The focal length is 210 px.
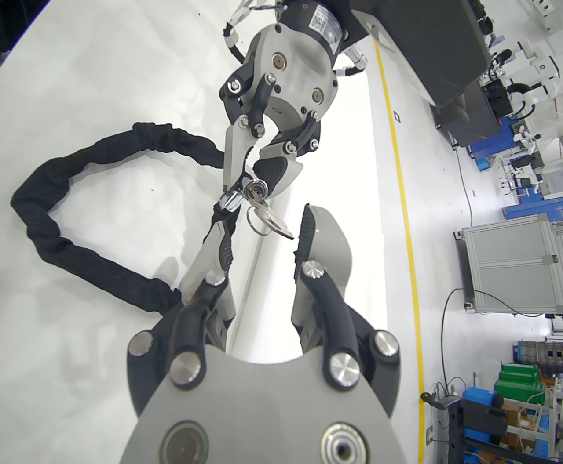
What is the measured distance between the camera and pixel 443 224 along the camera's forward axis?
228.0 cm

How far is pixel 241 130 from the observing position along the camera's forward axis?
0.15 meters

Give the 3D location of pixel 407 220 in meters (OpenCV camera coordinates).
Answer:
(1.229, -0.059, 1.830)

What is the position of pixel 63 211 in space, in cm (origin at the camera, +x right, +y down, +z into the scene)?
(-19.2, -1.5, 19.0)

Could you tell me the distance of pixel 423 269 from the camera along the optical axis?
182.4cm

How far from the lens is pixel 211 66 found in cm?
30.6

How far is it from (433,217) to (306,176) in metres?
2.50

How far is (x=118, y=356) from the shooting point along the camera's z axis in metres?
0.19

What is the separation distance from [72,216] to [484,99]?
13.872 ft

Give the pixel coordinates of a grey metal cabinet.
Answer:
(510, 264)

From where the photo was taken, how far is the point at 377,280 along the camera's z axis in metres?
0.34

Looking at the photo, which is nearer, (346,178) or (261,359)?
(261,359)

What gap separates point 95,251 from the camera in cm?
19.8

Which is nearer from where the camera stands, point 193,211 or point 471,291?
point 193,211

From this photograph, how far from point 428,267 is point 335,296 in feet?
7.70

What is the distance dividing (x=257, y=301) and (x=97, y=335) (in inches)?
5.94

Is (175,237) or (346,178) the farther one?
(346,178)

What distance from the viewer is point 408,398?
54.31 inches
